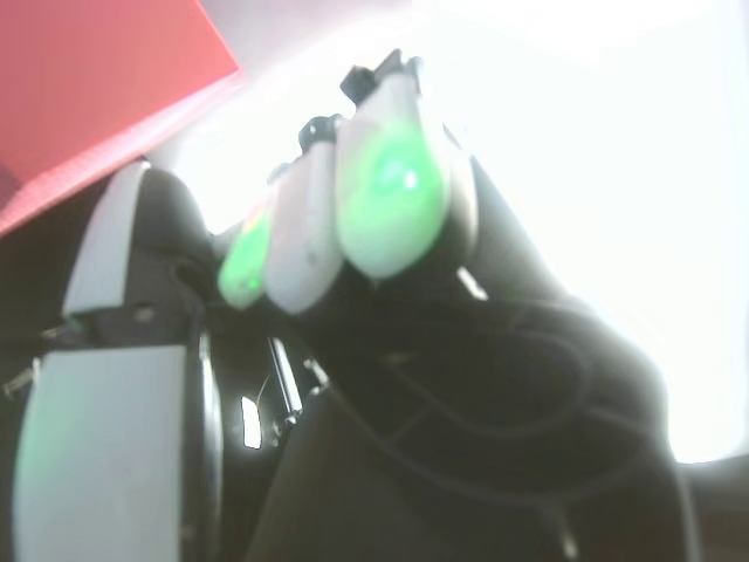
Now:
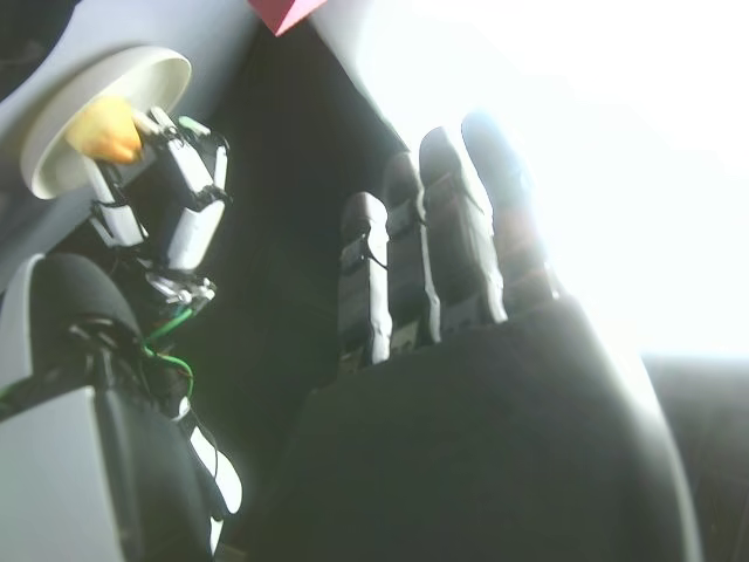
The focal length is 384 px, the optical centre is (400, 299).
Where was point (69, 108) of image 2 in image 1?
out of view
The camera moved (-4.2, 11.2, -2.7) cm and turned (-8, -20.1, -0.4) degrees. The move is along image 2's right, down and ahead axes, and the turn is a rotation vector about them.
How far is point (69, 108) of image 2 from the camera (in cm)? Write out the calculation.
Match in image 1: out of view, so can't triangulate
Depth: about 30.0 cm
